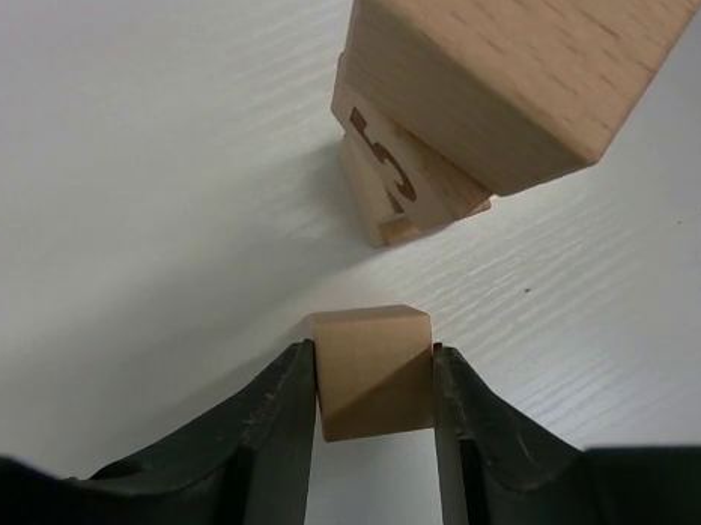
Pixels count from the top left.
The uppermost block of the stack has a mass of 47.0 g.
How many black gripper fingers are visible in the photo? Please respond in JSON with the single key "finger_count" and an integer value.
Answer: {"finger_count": 2}
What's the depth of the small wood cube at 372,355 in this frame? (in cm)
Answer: Roughly 14.5 centimeters.
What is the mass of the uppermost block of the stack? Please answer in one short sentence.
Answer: The uppermost block of the stack has a mass of 47.0 g.
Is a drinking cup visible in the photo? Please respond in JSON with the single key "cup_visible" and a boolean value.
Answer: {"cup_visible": false}
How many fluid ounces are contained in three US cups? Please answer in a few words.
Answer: 24 US fluid ounces
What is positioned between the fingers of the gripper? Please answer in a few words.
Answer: A wooden block
